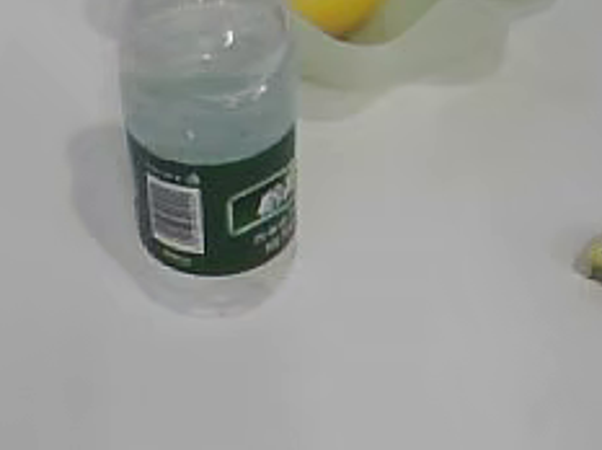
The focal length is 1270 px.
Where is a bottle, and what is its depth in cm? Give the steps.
Pixel: (205, 55)
Endpoints: (120, 67), (293, 67)
Size in the image = 293 - 120 = 173 px
True size ≈ 5.6 cm
Distance from the camera = focal length · true size / size in the image = 1270 · 5.6 / 173 = 41.1 cm
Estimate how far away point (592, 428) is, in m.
0.437
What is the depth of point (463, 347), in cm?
46.2
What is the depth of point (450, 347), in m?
0.463
